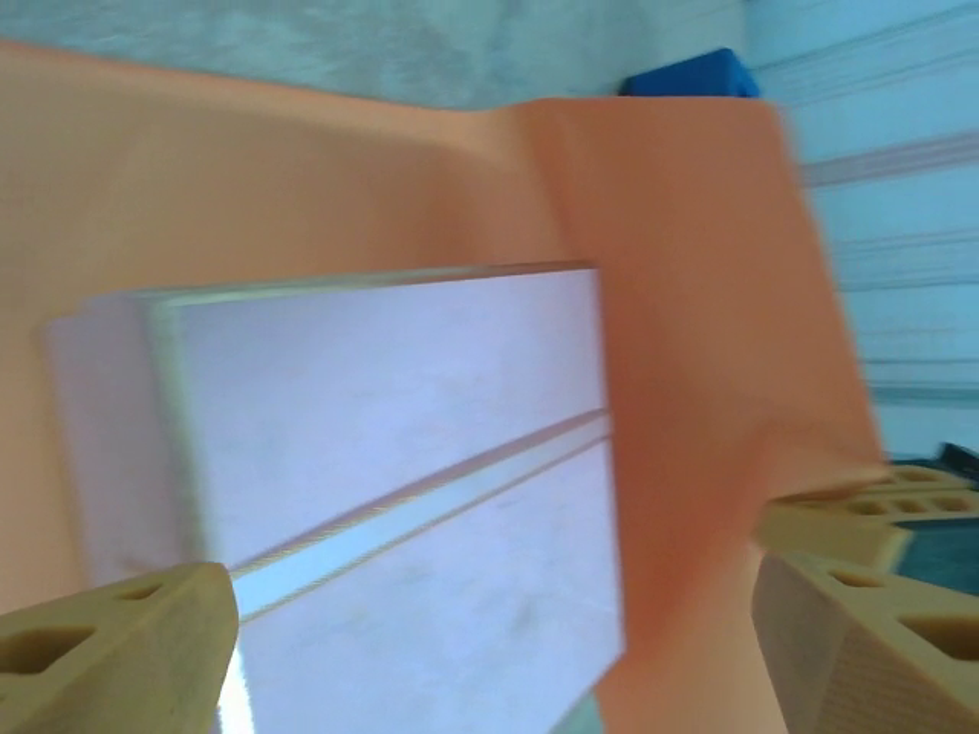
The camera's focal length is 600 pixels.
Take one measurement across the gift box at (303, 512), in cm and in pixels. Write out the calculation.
Physical span ≈ 15.9 cm
Opposite edges: (82, 527), (612, 493)
Apparent span = √((612 − 82)² + (527 − 493)²) = 531 px
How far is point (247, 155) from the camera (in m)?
0.183
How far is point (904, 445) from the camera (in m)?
0.591
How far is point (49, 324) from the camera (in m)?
0.144
